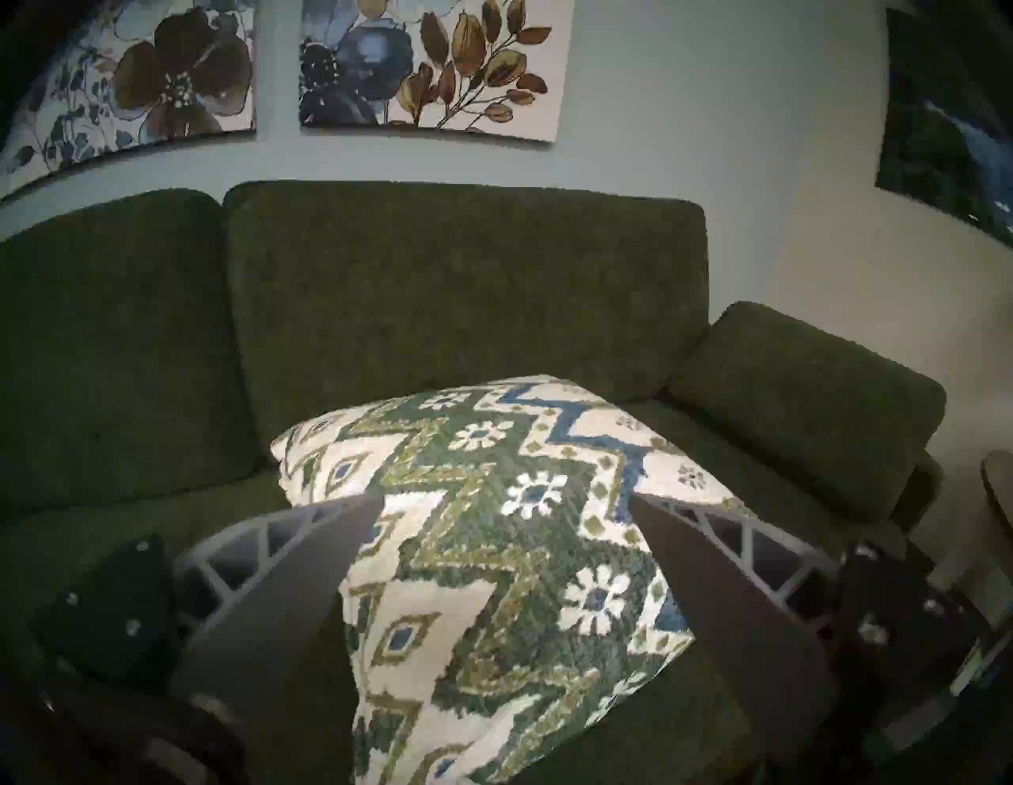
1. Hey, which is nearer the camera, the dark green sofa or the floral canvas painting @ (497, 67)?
dark green sofa
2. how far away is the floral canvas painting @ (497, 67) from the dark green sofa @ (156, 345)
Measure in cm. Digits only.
89.0
